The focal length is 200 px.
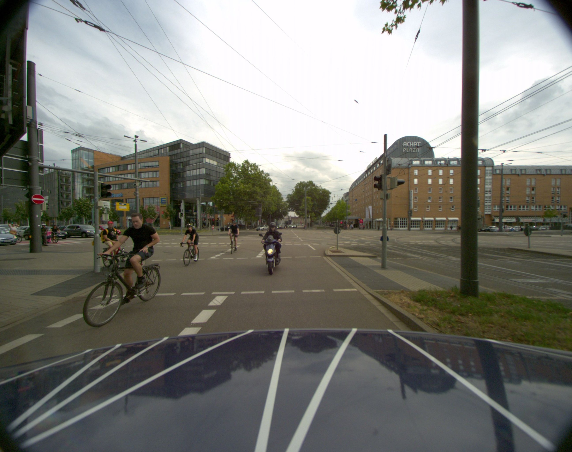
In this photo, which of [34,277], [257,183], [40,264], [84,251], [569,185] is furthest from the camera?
[569,185]

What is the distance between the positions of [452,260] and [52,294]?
14635 millimetres

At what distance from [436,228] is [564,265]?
64661mm

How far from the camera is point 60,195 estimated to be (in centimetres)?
7792

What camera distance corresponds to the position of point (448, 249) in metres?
13.6

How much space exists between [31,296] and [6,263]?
731 cm

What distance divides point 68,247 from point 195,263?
14913 millimetres

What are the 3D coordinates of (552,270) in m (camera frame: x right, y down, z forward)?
(9.84, 1.56, 7.44)

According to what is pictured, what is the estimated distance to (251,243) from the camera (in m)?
17.9

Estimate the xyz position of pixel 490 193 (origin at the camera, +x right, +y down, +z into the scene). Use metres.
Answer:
(63.39, -10.88, 62.51)

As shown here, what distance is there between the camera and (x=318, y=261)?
8.86 m

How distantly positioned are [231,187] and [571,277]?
62815 millimetres

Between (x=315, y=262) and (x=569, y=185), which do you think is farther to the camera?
(x=569, y=185)

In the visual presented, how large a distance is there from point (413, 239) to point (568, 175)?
284ft

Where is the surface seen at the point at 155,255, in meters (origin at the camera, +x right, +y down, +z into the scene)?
(-7.89, 1.66, 12.04)

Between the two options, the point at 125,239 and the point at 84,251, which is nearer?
the point at 125,239

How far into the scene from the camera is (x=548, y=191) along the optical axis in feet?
205

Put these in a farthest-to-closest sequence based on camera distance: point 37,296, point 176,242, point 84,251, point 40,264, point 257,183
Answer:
point 257,183
point 176,242
point 84,251
point 40,264
point 37,296

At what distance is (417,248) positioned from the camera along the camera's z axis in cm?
1383

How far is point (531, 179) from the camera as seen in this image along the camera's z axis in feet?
211

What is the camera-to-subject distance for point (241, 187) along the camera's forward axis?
52.4 meters

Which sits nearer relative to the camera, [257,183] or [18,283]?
[18,283]

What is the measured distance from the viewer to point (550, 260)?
30.5 feet
